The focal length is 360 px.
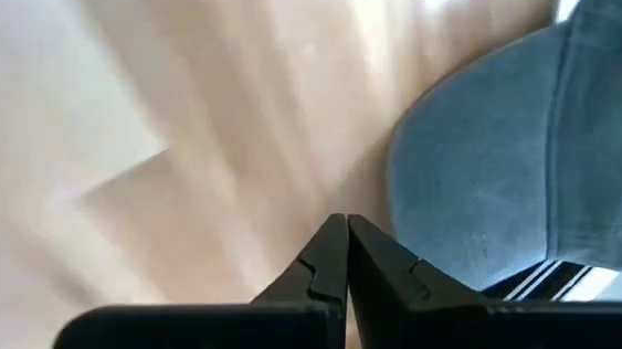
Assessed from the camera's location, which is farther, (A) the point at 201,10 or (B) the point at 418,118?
(B) the point at 418,118

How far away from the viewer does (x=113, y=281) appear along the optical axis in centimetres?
13.4

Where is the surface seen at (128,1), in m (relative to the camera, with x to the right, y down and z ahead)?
(-0.055, -0.052, 0.106)

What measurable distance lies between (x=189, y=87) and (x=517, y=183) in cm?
16.3

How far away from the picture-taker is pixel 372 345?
7.8 centimetres

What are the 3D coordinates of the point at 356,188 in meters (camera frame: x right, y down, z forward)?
(0.022, 0.007, 0.176)

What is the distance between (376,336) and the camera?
0.075m

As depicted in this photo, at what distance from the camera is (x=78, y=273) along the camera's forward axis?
5.01 inches

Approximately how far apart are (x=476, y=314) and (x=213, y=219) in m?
0.121

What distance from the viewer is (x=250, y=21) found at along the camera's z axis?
0.125 metres

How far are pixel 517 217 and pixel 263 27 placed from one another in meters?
0.158

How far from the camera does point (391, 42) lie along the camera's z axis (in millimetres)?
156

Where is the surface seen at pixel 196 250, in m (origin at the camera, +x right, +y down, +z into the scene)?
(-0.046, 0.031, 0.146)

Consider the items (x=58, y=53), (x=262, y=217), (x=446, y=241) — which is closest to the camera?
(x=58, y=53)

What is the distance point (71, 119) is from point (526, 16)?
0.720 ft

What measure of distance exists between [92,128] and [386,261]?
0.099 meters

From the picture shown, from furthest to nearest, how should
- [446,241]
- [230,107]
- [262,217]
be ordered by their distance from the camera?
[446,241], [262,217], [230,107]

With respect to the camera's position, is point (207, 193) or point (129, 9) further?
point (207, 193)

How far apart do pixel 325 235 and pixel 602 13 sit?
0.175 metres

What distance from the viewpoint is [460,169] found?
6.86 inches

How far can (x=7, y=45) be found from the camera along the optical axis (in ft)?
0.318

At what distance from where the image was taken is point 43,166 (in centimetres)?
11.1

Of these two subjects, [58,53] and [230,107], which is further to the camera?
[230,107]
